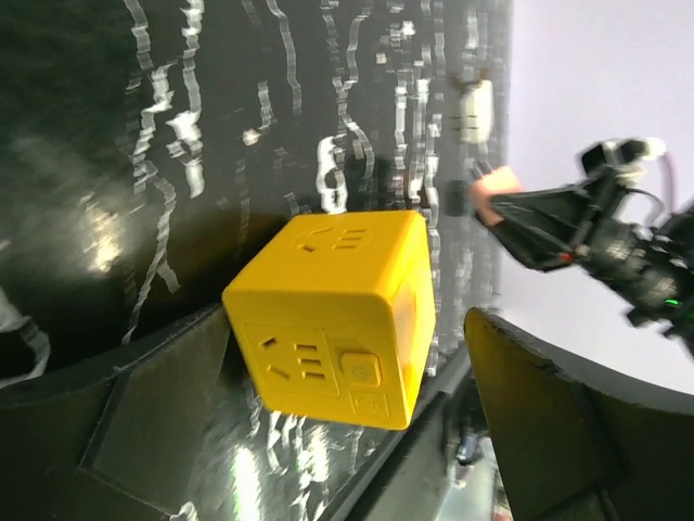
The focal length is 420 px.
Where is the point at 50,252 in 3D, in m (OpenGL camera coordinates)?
(-0.073, 0.003, -0.102)

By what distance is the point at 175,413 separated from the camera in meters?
0.109

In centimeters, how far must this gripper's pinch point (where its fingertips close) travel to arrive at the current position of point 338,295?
3.2

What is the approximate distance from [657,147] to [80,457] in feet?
1.667

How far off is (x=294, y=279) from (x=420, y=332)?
0.053 metres

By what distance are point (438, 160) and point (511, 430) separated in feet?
0.985

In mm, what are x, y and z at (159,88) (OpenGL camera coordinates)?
(-56, 52, -125)

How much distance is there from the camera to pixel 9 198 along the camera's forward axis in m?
0.094

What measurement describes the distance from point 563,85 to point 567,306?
1.212 feet

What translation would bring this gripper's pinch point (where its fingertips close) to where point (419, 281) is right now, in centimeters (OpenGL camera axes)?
(2.7, 1.3, -0.2)

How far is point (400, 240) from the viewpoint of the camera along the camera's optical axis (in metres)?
0.144

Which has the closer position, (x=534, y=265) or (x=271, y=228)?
(x=271, y=228)

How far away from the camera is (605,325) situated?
28.02 inches

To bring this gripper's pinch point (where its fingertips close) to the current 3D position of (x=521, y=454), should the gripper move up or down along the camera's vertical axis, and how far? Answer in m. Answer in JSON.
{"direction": "down", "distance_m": 0.027}

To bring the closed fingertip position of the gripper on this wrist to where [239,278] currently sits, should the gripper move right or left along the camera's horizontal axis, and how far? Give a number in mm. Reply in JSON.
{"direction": "left", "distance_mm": 33}

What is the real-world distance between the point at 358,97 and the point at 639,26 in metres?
0.636

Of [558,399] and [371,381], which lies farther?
[371,381]

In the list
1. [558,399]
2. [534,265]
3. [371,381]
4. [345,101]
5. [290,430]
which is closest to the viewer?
[558,399]

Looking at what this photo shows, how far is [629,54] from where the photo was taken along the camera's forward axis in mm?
634

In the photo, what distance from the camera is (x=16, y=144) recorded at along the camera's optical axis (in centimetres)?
9.4

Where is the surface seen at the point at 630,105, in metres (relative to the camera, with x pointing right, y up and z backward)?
(0.433, 0.244, -0.643)

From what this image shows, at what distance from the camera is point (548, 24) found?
67.6cm

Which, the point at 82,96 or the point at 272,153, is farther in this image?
the point at 272,153

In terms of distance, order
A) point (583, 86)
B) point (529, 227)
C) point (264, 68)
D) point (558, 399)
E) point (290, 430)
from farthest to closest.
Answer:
point (583, 86) > point (529, 227) > point (290, 430) > point (264, 68) > point (558, 399)

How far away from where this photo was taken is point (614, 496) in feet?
0.233

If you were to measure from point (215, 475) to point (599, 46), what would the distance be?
2.564ft

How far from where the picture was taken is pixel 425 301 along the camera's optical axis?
0.537ft
